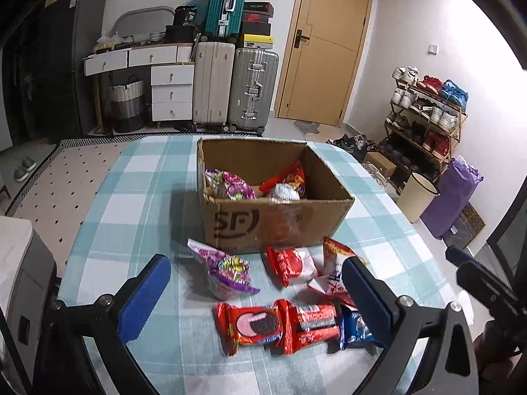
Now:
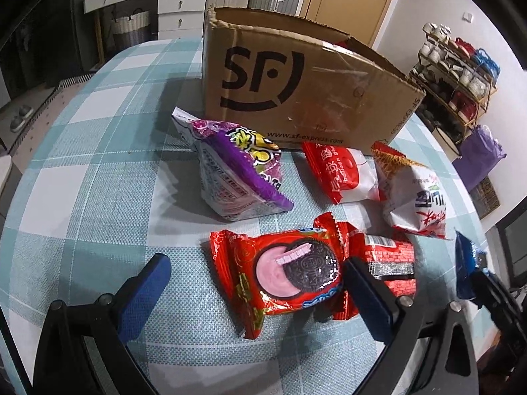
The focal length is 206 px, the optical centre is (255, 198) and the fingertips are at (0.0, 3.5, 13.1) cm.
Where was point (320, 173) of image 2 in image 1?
[276, 269]
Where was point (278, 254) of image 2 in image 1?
[248, 317]
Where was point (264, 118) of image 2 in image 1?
[240, 241]
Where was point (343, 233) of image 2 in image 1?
[285, 307]
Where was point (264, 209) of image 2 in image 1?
[243, 294]
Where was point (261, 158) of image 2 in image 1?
[238, 269]
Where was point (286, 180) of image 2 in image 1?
[256, 273]
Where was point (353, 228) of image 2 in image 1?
[290, 304]
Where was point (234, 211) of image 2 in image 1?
[226, 297]
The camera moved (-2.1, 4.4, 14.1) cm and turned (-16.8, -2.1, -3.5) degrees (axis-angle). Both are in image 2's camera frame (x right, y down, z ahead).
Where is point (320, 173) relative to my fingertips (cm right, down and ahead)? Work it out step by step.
Same point in image 1: (276, 269)
Lens distortion: small
Corrected for the turn = (276, 269) rotated by (16.8, 2.1, 3.5) degrees = (280, 207)
Disparity in x = 280 - 320 = -40 px
Pixels from centre = 280 - 255 = 25 px
Depth = (focal length * move right - pixels from centre * move ahead) / disparity = (206 * (-2.1) - 25 * 14.1) / (-40) = (-432.6 - 352.5) / (-40) = -785.1 / (-40) = 19.6 cm
Right of the camera ≈ 6.4 cm
Down from the camera ≈ -2.4 cm
From the fingertips = (right, down, depth) - fingertips = (6.4, -2.4, 19.6) - (0.0, 3.5, 13.1) = (6.4, -5.9, 6.5) cm
Between the fingers? no
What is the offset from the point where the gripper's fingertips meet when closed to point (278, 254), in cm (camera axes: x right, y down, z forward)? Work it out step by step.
Same point in image 1: (248, 317)
Lens distortion: too large to triangulate
Depth ≈ 12.1 cm
Right of the camera = (x - centre x) * depth / focal length = (278 - 255) * 12.1 / 206 = 1.4 cm
Down from the camera = (y - centre y) * depth / focal length = (254 - 198) * 12.1 / 206 = 3.3 cm
From the fingertips = (right, down, depth) - fingertips = (1.4, 3.3, 12.1) - (0.0, 3.5, 13.1) = (1.4, -0.2, -1.0) cm
Between the fingers? yes
